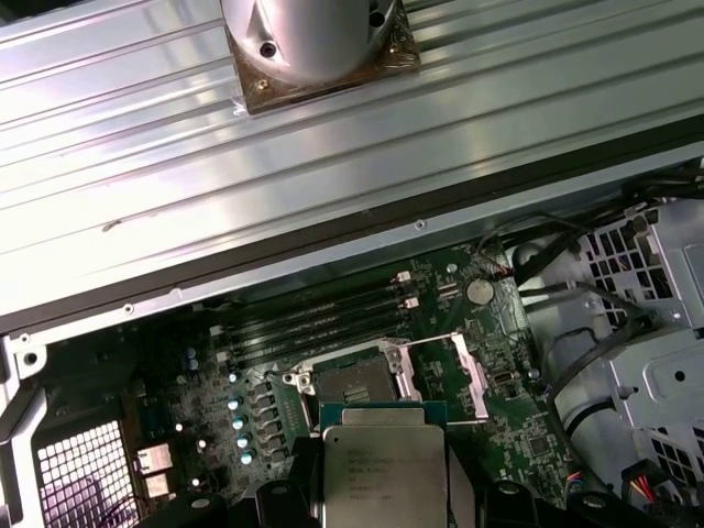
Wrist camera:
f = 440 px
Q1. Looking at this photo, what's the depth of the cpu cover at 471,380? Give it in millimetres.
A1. 331 mm

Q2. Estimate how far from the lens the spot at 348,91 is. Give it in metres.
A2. 0.383 m

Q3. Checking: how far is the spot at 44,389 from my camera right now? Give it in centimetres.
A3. 21.0 cm

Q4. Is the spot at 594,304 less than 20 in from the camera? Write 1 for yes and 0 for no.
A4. 1

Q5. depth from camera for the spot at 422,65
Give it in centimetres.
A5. 38.3 cm

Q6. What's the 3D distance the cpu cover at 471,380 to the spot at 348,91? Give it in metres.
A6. 0.264 m

